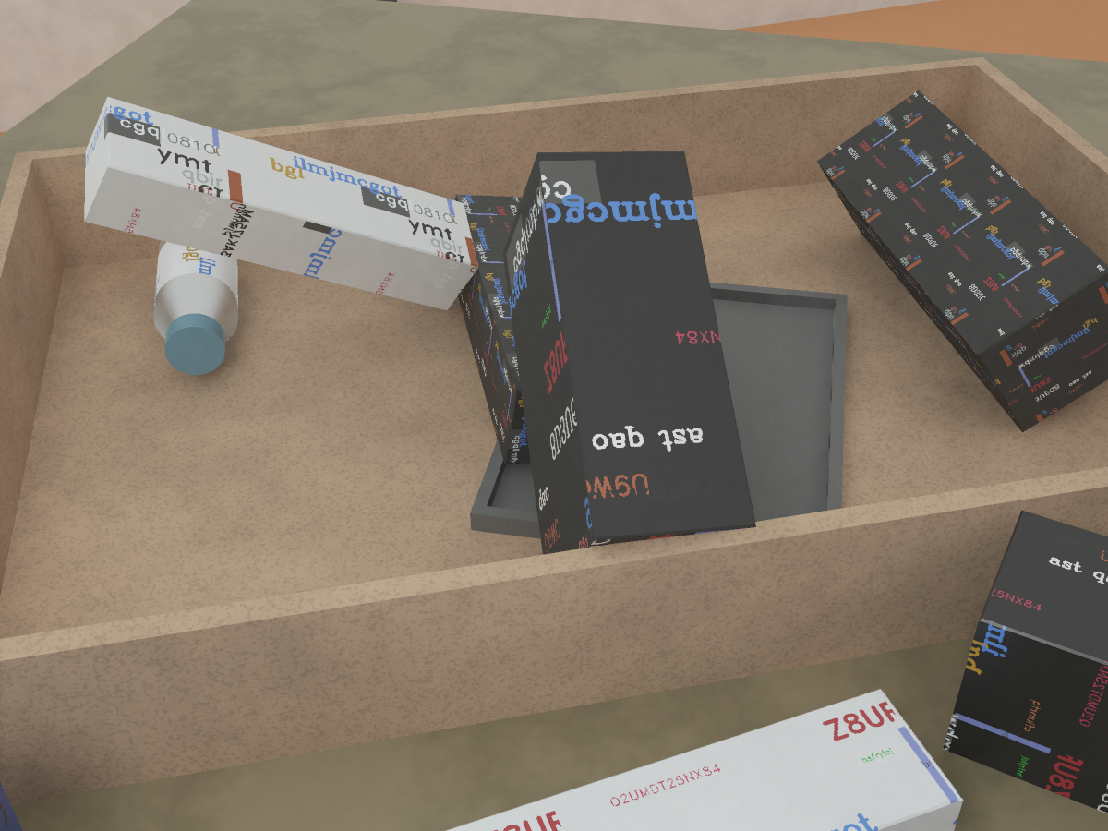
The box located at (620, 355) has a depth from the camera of 47.8 cm.
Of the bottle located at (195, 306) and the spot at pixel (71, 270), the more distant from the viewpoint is the spot at pixel (71, 270).
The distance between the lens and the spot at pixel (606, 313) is 48.3 cm.
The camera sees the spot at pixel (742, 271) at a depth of 74.6 cm.
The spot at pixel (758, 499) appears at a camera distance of 58.1 cm.
